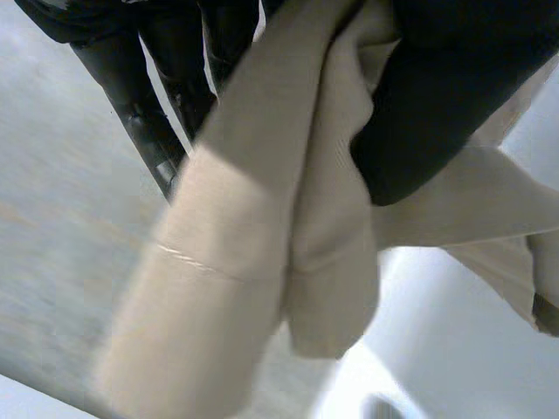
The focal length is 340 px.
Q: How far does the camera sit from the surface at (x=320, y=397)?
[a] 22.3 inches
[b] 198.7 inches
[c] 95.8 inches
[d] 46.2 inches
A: a
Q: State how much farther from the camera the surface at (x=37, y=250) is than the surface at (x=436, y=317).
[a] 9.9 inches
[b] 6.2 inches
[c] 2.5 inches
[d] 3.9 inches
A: b
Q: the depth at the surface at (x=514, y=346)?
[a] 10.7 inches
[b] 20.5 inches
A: a
